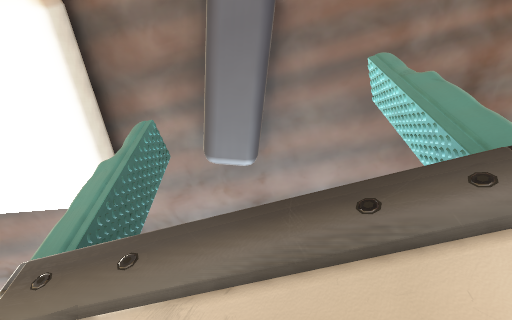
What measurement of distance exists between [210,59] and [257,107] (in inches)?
2.08

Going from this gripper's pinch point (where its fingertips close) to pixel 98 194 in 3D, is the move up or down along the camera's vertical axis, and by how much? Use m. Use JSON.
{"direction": "down", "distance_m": 0.038}

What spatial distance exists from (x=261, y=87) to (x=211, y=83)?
1.55 inches

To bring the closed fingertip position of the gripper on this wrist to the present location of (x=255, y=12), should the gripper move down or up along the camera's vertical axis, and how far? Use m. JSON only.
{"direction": "up", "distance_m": 0.078}

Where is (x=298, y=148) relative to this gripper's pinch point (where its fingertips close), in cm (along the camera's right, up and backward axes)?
(3.8, -1.5, -15.8)

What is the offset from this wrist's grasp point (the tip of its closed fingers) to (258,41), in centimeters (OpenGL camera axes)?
(-0.1, 6.2, -7.8)

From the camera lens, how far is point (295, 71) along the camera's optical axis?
304 millimetres

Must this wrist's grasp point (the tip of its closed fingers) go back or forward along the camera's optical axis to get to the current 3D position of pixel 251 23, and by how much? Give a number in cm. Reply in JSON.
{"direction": "forward", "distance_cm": 7.1}

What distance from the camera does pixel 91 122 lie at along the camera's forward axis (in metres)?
0.292

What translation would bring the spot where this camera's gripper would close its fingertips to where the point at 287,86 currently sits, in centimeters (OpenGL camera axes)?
(2.4, 3.8, -12.7)

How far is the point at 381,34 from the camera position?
289 millimetres

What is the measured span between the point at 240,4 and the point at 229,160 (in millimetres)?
128

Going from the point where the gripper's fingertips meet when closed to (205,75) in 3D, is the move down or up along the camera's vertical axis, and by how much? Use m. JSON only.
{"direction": "up", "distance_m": 0.042}

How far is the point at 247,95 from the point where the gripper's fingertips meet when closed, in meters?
0.103

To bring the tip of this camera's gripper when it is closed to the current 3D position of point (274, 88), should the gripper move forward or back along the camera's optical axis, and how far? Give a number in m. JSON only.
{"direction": "forward", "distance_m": 0.127}

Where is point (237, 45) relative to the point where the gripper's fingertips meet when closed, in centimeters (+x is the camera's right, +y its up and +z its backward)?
(-1.7, 5.9, -7.9)

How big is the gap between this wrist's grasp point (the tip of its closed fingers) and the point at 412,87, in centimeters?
7.7

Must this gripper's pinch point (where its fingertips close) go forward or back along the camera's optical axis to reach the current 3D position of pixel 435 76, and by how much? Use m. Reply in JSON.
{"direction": "back", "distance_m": 0.054}

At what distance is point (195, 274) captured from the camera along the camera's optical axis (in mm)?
66

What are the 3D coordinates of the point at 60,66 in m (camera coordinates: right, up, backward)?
(-0.141, 0.067, -0.257)
